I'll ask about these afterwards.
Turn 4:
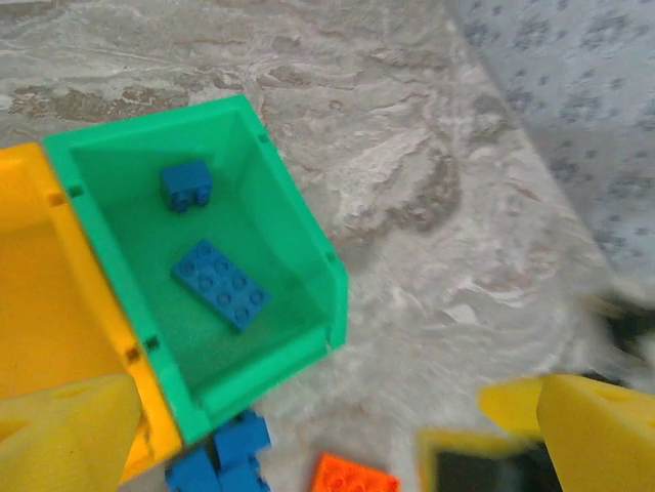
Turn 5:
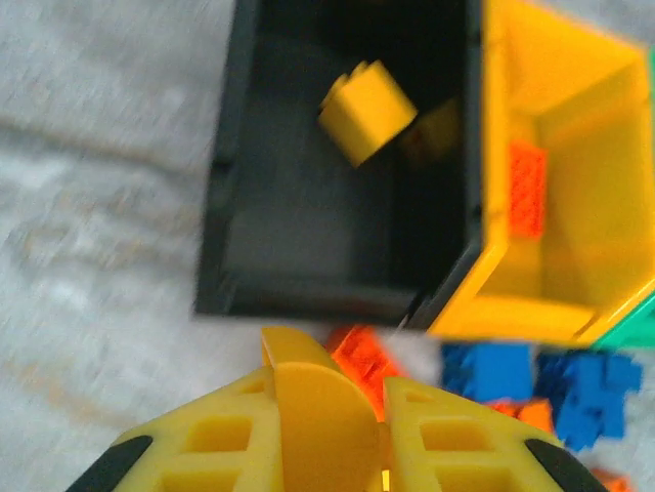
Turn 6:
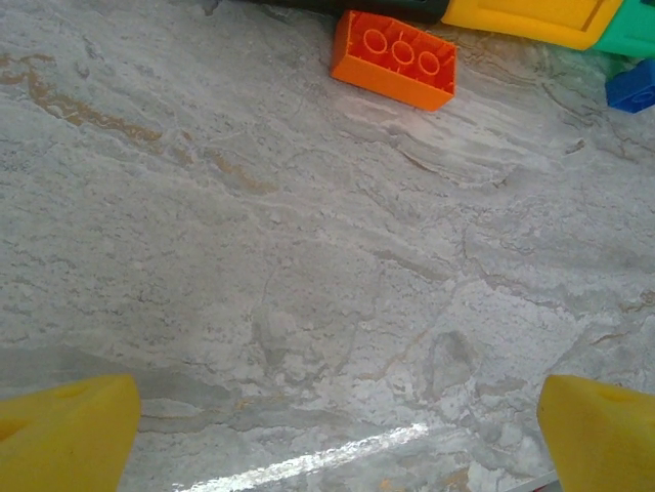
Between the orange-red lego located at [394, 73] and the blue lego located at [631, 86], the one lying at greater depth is the blue lego.
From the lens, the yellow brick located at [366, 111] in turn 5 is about 22cm away.
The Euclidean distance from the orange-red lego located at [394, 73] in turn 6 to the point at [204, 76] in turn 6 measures 9cm.
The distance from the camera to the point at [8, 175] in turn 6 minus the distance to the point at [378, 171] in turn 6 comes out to -6cm.
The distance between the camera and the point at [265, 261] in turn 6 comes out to 18cm.
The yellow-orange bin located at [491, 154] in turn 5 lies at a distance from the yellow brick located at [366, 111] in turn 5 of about 7cm.
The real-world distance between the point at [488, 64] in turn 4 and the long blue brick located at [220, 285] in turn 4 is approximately 52cm.
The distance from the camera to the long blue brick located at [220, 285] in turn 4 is 28cm.
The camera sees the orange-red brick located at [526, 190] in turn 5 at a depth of 28cm.
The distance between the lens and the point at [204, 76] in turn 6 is 18cm.
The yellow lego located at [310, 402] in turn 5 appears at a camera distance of 7cm.
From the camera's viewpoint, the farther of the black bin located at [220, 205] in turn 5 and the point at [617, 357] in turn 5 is the point at [617, 357] in turn 5.
